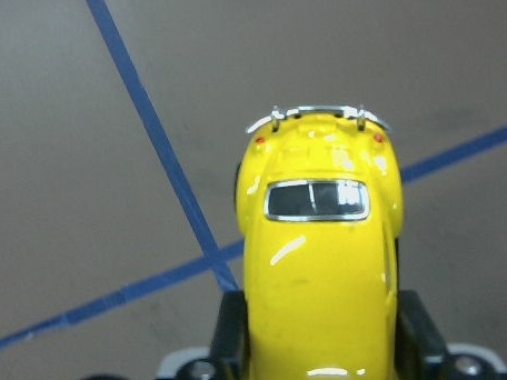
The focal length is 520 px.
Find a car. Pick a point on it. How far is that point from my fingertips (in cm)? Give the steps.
Where the fingertips would meet: pixel (319, 321), depth ≈ 16.0 cm
Car: pixel (317, 186), depth ≈ 13.0 cm
Forward = object depth - fingertip depth = 13.0 - 16.0 = -3.0 cm
Right of the fingertips ≈ -0.3 cm
Down from the fingertips ≈ -4.5 cm
Straight-line distance = sqrt(forward^2 + right^2 + down^2) = sqrt((-3.0)^2 + (-0.3)^2 + (-4.5)^2) = 5.4 cm
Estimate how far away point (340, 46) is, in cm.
31.9
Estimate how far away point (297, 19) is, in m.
0.32
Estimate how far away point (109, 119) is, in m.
0.32
